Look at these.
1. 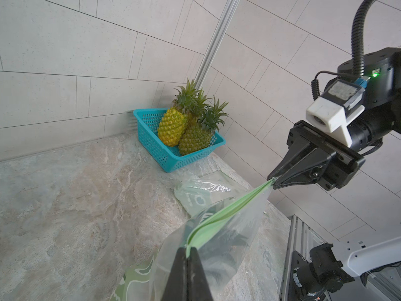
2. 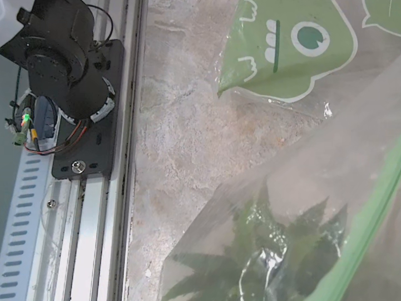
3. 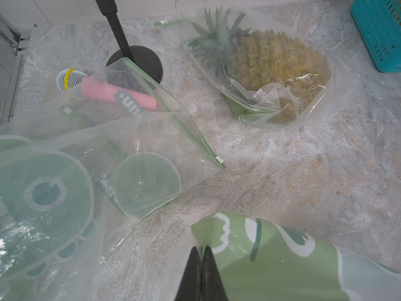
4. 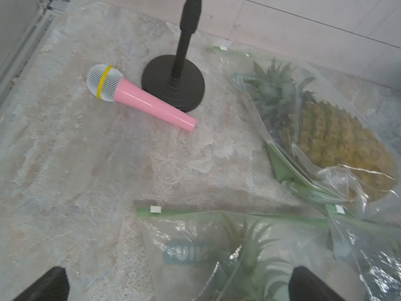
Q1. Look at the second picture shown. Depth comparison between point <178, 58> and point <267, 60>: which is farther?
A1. point <178, 58>

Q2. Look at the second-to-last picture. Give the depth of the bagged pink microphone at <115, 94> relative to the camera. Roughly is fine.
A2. 31 centimeters

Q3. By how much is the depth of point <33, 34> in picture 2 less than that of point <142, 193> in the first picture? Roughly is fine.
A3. 6 centimeters

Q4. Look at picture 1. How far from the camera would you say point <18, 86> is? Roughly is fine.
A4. 35 centimeters

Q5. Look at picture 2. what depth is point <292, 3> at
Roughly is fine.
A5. 44 centimeters

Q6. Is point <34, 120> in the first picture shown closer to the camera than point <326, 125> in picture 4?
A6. no

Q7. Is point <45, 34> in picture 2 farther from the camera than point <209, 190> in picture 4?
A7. yes

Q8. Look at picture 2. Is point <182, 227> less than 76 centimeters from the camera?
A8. yes

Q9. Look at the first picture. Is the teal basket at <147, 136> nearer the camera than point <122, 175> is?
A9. no

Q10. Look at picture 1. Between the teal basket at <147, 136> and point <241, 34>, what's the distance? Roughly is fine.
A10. 56 centimeters

